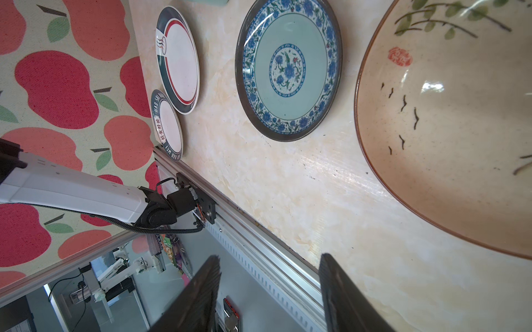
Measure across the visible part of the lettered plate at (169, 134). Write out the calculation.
True size ~ 17.6 cm
Opposite edges: (160, 91), (173, 159)
Apparent size = sqrt((173 - 160)**2 + (159 - 91)**2) = 69 px
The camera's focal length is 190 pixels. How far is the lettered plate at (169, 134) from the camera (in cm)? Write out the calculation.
Depth = focal length * true size / apparent size = 190 * 17.6 / 69 = 48.5 cm
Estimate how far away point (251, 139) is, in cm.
30.2
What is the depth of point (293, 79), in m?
0.216
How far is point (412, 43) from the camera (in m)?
0.134
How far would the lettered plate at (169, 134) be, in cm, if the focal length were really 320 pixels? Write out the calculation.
Depth = focal length * true size / apparent size = 320 * 17.6 / 69 = 81.6 cm
